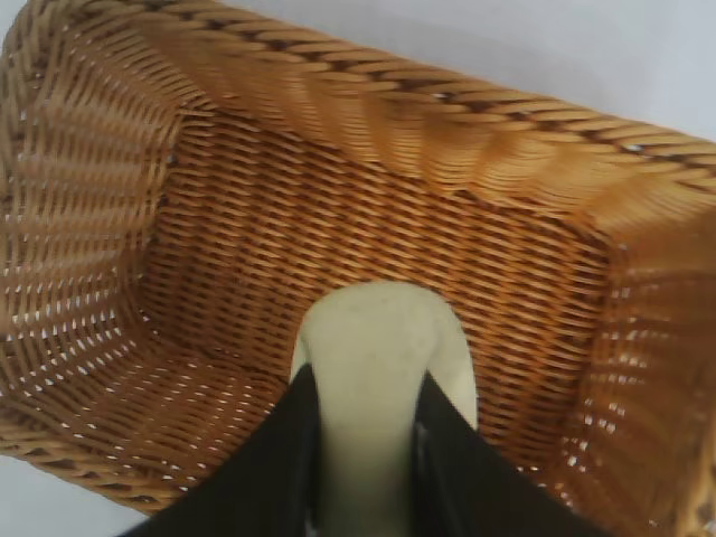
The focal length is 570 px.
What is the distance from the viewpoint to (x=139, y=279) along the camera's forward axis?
0.291m

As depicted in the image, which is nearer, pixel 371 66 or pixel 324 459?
pixel 324 459

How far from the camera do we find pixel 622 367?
0.811ft

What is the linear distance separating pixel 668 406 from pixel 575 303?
61 mm

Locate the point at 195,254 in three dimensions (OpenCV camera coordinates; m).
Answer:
(-0.083, -0.001, 0.285)

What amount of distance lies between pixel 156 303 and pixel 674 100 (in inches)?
10.47

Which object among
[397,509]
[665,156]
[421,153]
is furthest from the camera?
[421,153]

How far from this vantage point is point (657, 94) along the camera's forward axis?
0.265m

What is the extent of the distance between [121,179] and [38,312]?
6.8 cm

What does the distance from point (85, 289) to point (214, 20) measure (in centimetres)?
14.1

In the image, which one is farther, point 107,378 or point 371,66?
point 107,378

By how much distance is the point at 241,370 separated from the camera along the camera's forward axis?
0.286 m

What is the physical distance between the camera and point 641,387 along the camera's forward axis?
0.233 meters

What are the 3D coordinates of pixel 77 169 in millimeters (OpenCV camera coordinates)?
(-120, -37, 244)

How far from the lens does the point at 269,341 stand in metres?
0.285

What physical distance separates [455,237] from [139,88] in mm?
157

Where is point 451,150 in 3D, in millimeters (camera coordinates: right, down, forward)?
(36, -42, 228)

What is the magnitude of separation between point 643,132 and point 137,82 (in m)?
0.201

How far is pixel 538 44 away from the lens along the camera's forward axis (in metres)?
0.270

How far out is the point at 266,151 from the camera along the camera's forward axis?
0.278 m

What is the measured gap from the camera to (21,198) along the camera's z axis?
0.226 metres

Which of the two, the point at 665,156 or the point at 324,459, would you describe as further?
the point at 665,156

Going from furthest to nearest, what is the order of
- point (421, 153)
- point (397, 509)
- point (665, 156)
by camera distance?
point (421, 153), point (665, 156), point (397, 509)
